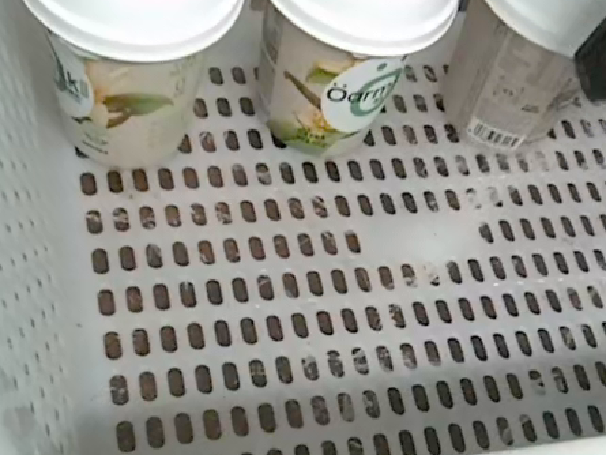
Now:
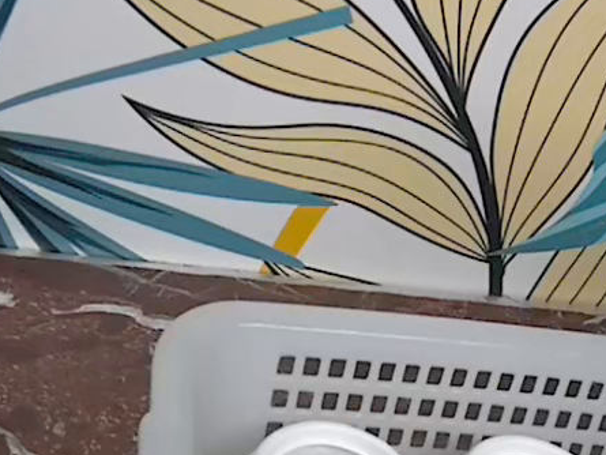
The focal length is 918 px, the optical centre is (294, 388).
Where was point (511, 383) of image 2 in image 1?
out of view
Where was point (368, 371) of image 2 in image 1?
out of view
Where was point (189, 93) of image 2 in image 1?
out of view
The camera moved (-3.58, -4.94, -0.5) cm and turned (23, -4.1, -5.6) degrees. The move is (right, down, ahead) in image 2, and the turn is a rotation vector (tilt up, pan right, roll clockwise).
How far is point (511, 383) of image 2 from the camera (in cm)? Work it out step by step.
Same point in image 1: out of view, so can't triangulate
Depth ≈ 37.8 cm
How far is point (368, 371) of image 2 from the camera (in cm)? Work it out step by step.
Same point in image 1: out of view, so can't triangulate
Depth ≈ 36.6 cm
